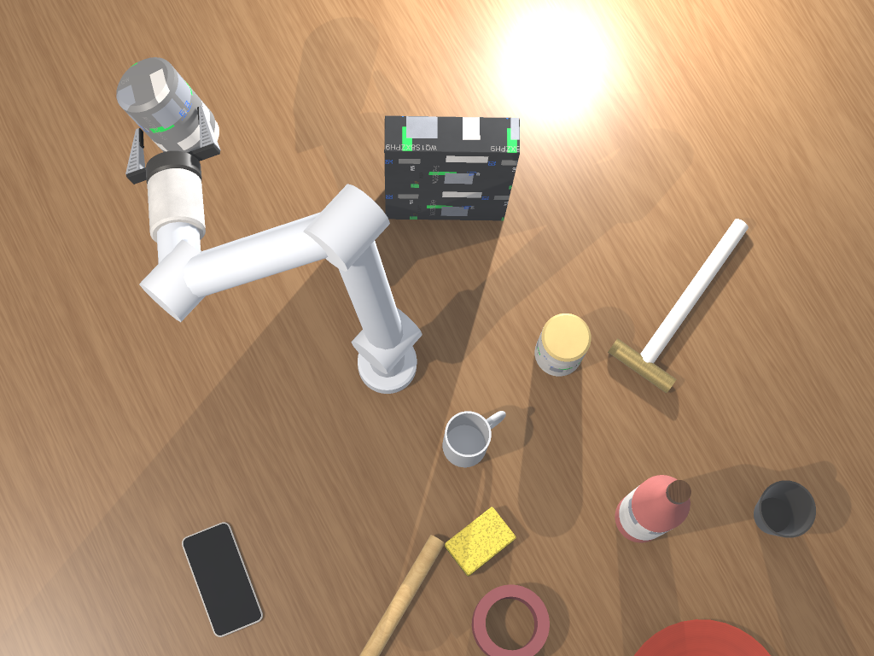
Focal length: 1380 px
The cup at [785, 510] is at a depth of 2.09 metres.
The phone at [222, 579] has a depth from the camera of 2.04 metres.
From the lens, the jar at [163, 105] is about 1.76 metres away.
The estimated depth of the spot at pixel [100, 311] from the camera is 2.14 metres.
